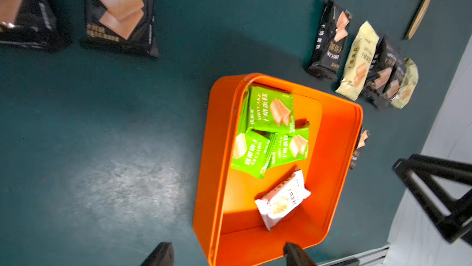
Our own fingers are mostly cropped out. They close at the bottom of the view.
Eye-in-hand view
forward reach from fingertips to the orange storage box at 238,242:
96 mm
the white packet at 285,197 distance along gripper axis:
139 mm
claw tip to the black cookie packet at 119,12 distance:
163 mm
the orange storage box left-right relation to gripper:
Right
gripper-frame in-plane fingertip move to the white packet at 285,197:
Right: 78 mm, down: 81 mm
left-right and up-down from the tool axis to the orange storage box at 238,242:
Right: 11 mm, down: 113 mm
